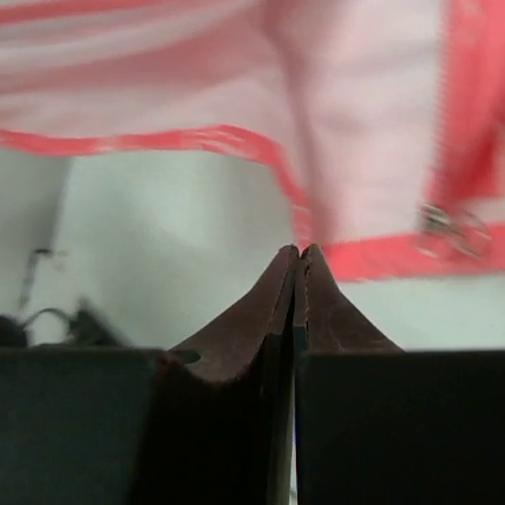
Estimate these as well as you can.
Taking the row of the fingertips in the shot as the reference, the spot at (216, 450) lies below it.
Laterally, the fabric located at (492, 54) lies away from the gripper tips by 0.08m to the right.
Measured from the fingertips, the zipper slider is 0.13m away.
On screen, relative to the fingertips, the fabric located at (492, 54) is higher.
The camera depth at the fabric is 0.22m.
